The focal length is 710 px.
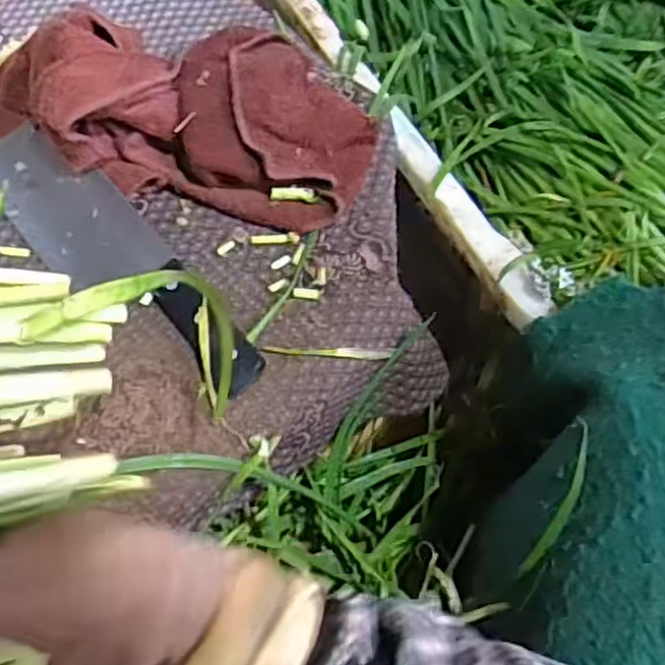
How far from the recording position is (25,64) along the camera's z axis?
478 mm

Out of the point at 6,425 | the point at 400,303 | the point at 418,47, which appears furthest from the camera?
the point at 418,47

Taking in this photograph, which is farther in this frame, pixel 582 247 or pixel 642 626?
pixel 582 247

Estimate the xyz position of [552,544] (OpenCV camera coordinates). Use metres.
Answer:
(0.116, 0.112, 0.375)

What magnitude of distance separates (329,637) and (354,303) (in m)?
0.235

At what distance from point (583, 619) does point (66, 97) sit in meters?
0.414

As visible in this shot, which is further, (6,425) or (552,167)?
(552,167)

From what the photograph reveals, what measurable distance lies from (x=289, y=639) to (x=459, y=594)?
227mm

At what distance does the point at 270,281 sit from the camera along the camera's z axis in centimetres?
46.1

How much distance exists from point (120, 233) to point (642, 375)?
1.083 ft

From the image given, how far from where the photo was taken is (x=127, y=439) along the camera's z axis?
1.380 feet

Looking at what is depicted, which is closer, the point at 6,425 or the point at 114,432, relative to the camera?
the point at 6,425

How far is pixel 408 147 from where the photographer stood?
523 mm

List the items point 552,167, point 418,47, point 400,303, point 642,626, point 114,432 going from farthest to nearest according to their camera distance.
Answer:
point 418,47 > point 552,167 > point 400,303 > point 114,432 > point 642,626

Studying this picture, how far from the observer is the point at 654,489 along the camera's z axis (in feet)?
1.116

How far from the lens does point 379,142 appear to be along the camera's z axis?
1.670 feet

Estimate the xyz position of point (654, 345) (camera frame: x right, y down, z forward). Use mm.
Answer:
(170, 7, 377)

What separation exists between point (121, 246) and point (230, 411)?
137mm

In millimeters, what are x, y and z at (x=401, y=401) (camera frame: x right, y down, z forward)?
(48, 48, 503)

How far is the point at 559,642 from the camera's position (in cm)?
35.3

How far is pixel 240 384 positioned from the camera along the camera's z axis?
42.3 cm

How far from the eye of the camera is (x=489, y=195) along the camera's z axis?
1.780ft

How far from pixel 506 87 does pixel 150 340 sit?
1.098 ft
